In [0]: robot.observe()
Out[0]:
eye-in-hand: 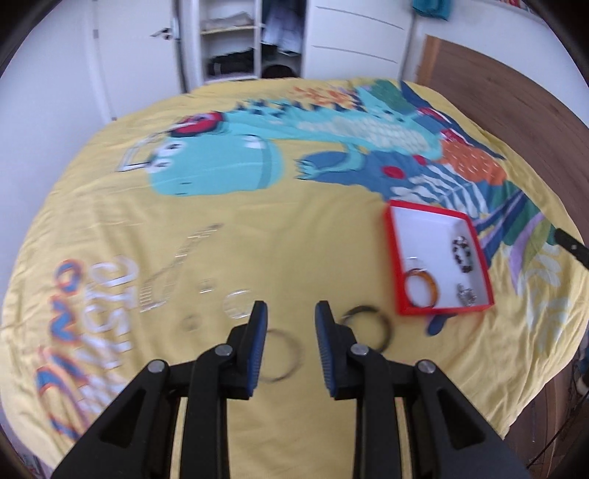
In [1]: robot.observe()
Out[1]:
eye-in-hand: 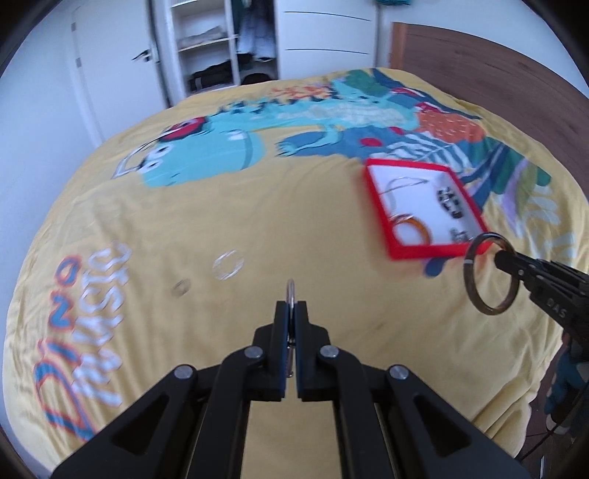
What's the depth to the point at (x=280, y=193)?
~389 millimeters

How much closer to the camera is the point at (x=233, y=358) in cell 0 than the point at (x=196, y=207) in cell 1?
305 millimeters

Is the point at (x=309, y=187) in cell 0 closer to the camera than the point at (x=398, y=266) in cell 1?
no

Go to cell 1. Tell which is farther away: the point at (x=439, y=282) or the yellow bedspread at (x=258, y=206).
the yellow bedspread at (x=258, y=206)

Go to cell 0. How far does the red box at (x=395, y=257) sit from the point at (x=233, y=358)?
~323 millimeters

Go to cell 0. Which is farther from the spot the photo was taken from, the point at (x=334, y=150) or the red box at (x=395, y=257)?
the point at (x=334, y=150)

